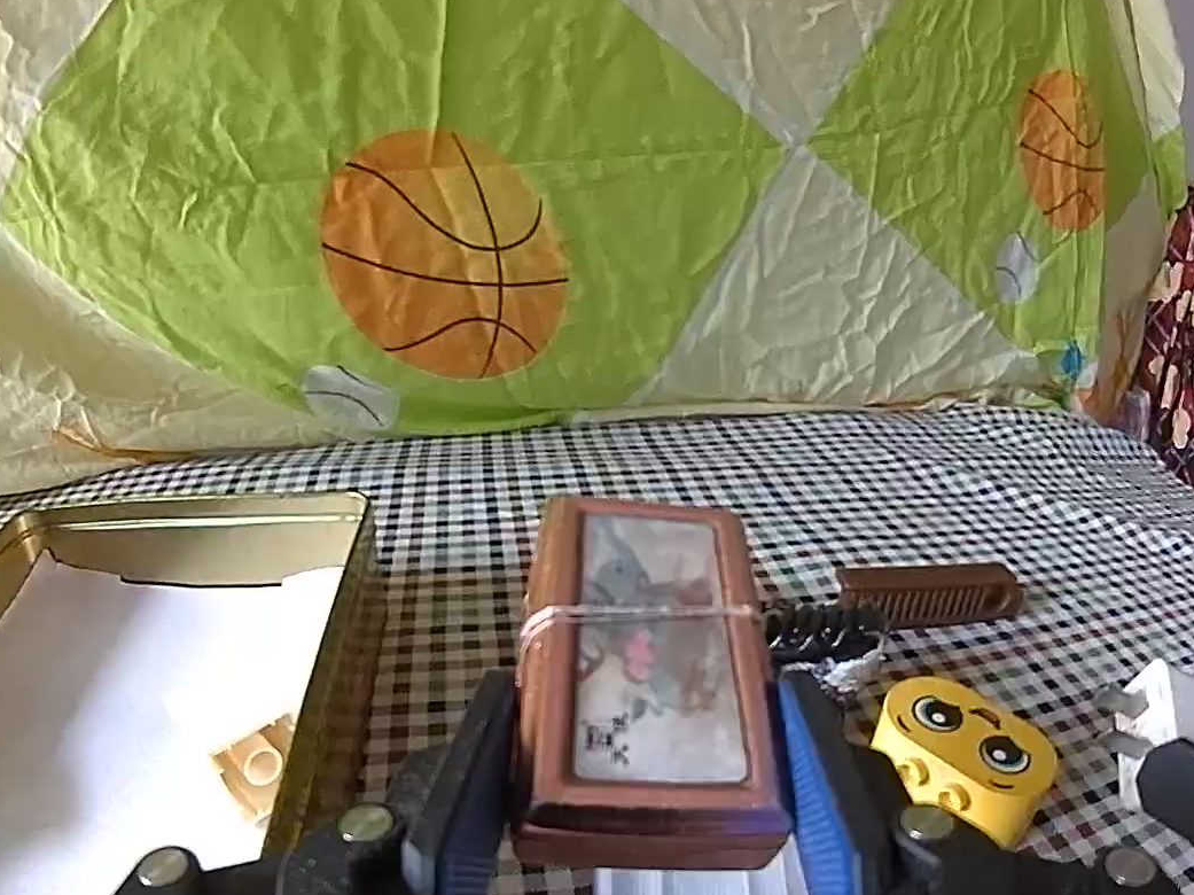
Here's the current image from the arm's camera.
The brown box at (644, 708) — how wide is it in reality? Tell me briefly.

Edge to edge, the brown box at (644, 708) spans 4.0 cm.

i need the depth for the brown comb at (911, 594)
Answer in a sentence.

Looking through the camera, the brown comb at (911, 594) is about 28.4 cm away.

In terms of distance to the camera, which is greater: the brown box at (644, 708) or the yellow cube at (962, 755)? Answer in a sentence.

Between the brown box at (644, 708) and the yellow cube at (962, 755), the object deeper in the scene is the yellow cube.

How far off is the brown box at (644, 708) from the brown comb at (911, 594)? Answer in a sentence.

The 3D distance between the brown comb at (911, 594) and the brown box at (644, 708) comes to 21.1 cm.

